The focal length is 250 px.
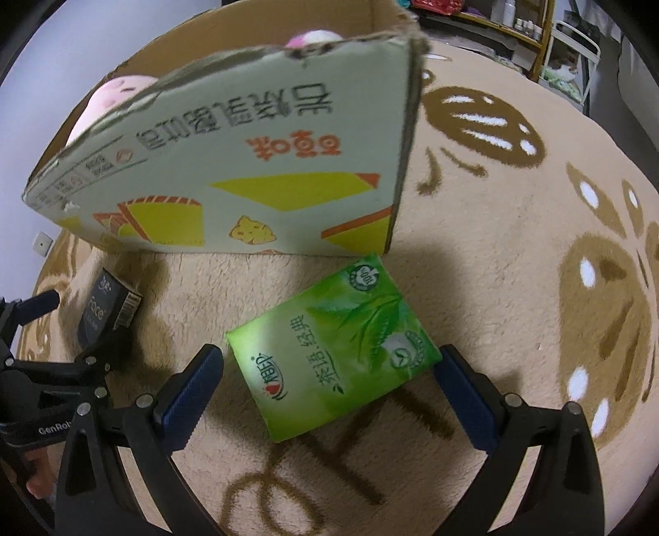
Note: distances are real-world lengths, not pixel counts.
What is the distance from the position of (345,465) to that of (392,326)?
0.250ft

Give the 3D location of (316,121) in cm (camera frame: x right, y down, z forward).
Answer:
(-0.3, -3.6, 5.3)

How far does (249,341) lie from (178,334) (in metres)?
0.069

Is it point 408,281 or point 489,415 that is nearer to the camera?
point 489,415

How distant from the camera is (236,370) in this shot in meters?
0.121

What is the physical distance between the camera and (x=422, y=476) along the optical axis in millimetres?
90

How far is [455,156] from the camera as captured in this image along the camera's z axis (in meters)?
0.151

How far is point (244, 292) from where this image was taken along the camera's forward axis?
13.8 cm

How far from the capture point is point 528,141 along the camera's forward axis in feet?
0.489

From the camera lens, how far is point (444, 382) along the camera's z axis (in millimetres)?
94

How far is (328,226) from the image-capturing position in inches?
4.17

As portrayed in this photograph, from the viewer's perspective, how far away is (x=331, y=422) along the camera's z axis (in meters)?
0.108

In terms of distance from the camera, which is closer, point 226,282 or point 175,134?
point 175,134

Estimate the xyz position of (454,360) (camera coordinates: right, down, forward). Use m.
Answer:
(0.050, 0.035, 0.089)

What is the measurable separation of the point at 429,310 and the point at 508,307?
1.88 inches

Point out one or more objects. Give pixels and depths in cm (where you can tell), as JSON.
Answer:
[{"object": "green tissue pack", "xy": [336, 349], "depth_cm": 9.2}, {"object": "pink soft toy", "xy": [111, 97]}]

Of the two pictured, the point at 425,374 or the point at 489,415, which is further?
the point at 425,374

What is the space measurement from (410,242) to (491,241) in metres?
0.051
